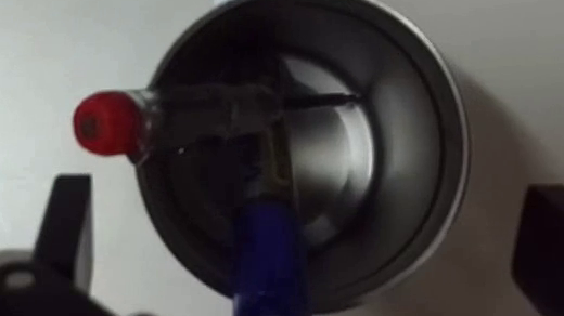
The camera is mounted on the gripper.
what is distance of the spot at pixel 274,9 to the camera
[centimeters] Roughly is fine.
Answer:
22 cm
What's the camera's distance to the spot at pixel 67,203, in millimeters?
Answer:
139 mm
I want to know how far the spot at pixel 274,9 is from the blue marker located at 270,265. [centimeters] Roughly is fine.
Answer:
7 cm
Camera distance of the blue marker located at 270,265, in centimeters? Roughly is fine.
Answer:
19 cm
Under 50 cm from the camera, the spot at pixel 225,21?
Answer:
Yep
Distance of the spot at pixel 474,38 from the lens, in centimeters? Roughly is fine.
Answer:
30 cm
